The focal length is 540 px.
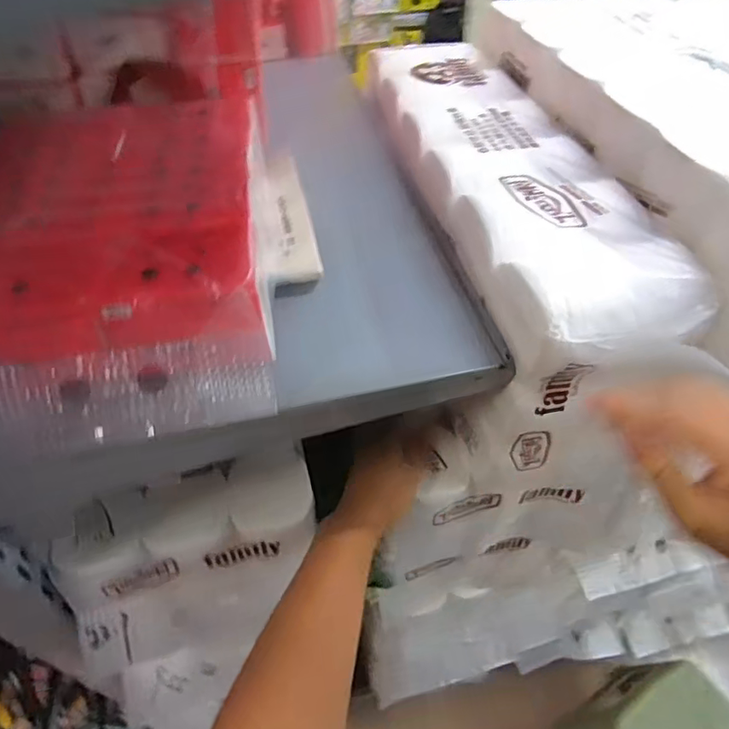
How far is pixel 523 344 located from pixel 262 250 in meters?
0.220

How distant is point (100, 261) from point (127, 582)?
1.025 ft

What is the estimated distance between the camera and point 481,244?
42.0 centimetres

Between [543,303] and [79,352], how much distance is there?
30.5 cm

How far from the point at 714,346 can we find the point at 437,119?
318mm

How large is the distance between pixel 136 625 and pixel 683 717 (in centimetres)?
101.6

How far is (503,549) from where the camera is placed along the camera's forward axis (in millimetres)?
676

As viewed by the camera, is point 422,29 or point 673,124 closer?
point 673,124

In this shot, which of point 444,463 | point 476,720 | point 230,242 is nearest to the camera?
point 230,242

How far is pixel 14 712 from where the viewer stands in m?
1.119

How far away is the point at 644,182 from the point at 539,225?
0.105 metres

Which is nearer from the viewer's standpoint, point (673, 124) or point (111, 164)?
point (111, 164)

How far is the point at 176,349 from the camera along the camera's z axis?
33.8cm

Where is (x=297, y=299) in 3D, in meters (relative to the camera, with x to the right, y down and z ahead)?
(-0.053, -0.052, 0.419)

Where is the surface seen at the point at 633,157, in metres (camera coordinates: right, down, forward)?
(0.223, -0.174, 0.446)

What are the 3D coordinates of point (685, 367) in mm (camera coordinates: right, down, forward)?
(210, 1, 360)

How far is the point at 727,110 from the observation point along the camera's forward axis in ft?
1.579

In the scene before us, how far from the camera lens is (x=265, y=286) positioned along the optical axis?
0.410 m

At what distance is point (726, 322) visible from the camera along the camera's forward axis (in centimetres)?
39.2

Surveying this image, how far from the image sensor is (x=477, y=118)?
0.526 meters

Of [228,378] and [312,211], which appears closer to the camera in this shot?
[228,378]

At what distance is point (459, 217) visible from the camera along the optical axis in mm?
449

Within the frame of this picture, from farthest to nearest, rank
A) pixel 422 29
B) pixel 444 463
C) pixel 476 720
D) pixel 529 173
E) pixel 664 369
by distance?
pixel 422 29, pixel 476 720, pixel 444 463, pixel 529 173, pixel 664 369
